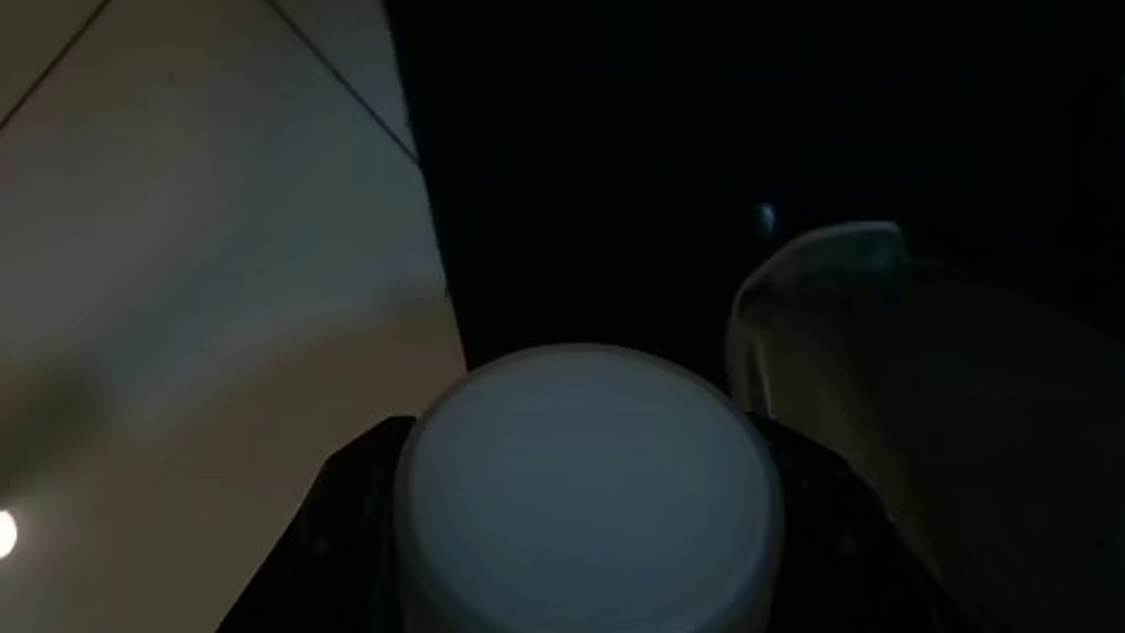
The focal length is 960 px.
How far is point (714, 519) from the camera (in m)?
0.087
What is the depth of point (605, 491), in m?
0.089
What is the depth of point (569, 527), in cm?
8.7
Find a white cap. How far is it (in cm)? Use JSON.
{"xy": [591, 496], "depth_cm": 8.9}
